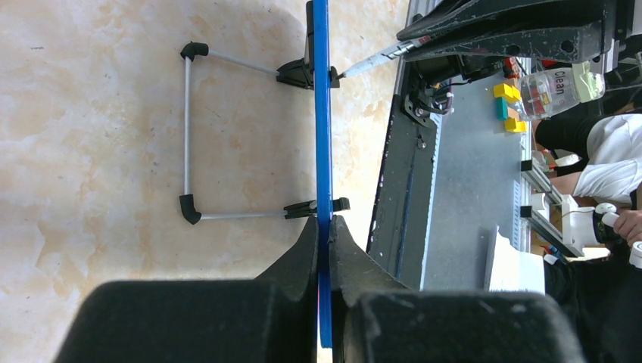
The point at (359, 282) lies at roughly 8 cm from the camera.
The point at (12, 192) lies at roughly 20 cm from the camera.
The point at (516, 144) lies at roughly 84 cm from the camera.
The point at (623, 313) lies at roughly 89 cm from the camera.
